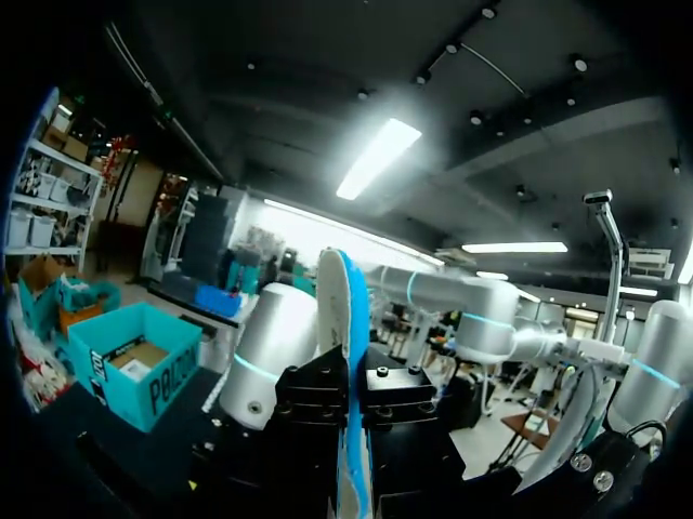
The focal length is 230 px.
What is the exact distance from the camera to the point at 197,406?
0.441 meters

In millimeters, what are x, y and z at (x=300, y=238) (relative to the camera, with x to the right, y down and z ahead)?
(-1054, -546, 4560)

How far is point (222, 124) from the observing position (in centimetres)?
288.3

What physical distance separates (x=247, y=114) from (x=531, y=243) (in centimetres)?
471.3

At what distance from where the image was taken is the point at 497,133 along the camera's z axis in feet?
4.962

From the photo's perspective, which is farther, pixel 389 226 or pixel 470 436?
pixel 389 226

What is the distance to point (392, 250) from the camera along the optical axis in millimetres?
4954

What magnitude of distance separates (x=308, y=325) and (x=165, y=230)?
14.573 ft

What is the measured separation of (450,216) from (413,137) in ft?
8.537

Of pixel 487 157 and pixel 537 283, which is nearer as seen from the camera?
pixel 487 157

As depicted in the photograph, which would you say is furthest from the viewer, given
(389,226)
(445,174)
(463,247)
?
(389,226)

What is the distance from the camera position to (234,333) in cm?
129.1

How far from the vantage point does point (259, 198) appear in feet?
14.569

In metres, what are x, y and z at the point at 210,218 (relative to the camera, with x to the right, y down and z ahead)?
(-1.241, -0.406, 1.701)

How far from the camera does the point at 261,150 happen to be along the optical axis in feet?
11.567

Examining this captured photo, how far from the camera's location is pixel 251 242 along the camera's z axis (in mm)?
4241

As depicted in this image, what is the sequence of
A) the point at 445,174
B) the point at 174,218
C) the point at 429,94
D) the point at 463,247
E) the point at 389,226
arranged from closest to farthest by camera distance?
the point at 429,94 → the point at 445,174 → the point at 174,218 → the point at 463,247 → the point at 389,226

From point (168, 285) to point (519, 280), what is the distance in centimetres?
673.7

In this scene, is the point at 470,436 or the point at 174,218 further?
the point at 174,218

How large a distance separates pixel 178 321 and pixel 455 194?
3519 millimetres

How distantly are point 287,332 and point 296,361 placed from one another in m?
0.037

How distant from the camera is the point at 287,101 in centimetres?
214.7

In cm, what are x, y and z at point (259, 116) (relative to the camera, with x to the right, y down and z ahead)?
(-130.6, -209.5, 252.1)
